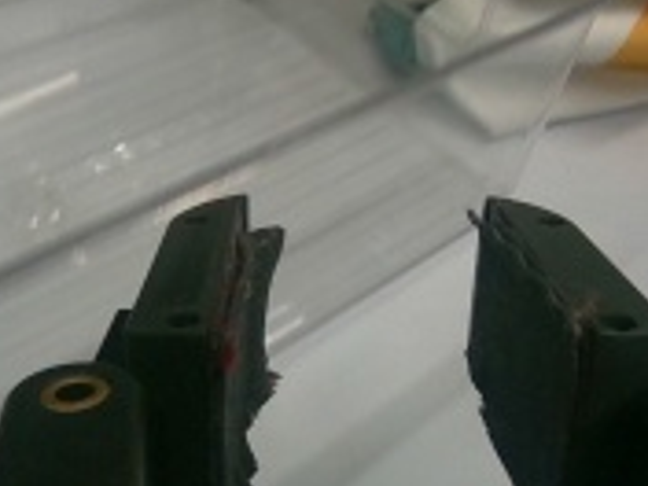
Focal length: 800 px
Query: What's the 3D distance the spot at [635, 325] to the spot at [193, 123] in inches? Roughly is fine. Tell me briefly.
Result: Roughly 8 inches.
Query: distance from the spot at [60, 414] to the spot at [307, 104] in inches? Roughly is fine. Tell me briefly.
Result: It's about 9 inches.
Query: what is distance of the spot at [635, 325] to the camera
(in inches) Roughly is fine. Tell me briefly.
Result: I'd say 3 inches.
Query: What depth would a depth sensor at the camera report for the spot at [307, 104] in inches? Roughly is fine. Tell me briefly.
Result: It's 11 inches away.
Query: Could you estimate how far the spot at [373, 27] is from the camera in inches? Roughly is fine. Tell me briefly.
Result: The camera is 12 inches from the spot at [373, 27].
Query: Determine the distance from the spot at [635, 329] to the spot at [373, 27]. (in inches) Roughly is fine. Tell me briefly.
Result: Close to 10 inches.
